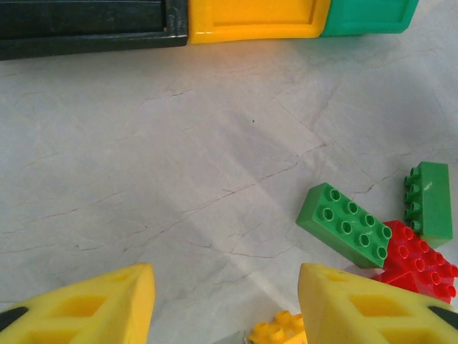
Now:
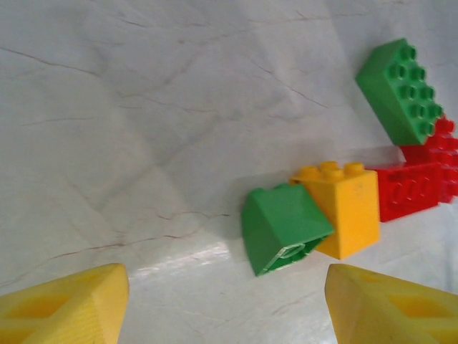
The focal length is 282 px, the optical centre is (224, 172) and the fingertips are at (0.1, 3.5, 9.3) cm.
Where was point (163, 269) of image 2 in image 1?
out of view
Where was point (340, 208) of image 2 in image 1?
out of view
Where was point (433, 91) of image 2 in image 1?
[371, 217]
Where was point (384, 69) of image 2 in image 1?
[313, 214]
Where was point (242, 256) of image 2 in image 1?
out of view
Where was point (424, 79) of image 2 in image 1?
[357, 210]
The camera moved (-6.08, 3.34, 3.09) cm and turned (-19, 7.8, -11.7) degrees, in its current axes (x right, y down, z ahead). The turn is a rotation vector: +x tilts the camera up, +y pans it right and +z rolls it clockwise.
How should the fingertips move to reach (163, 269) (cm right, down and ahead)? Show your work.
Same point in image 1: out of view, so can't triangulate
Depth by eye ≈ 12.4 cm
Right of the camera = (x − centre x) × depth ÷ focal length = (163 − 224) × 12.4 ÷ 282 = -2.7 cm
Down from the camera = (y − centre y) × depth ÷ focal length = (269 − 172) × 12.4 ÷ 282 = 4.3 cm
From the fingertips = (right, down, depth) − fingertips = (-2.7, 4.3, 12.4) − (0.1, 3.5, 9.3) = (-2.8, 0.8, 3.1) cm
Between the fingers? no
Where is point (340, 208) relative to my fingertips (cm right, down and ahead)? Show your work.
Same point in image 1: out of view, so can't triangulate
Depth by eye ≈ 13.3 cm
Right of the camera = (x − centre x) × depth ÷ focal length = (340 − 224) × 13.3 ÷ 282 = 5.5 cm
Down from the camera = (y − centre y) × depth ÷ focal length = (208 − 172) × 13.3 ÷ 282 = 1.7 cm
From the fingertips = (right, down, depth) − fingertips = (5.5, 1.7, 13.3) − (0.1, 3.5, 9.3) = (5.4, -1.8, 4.0) cm
Between the fingers? no
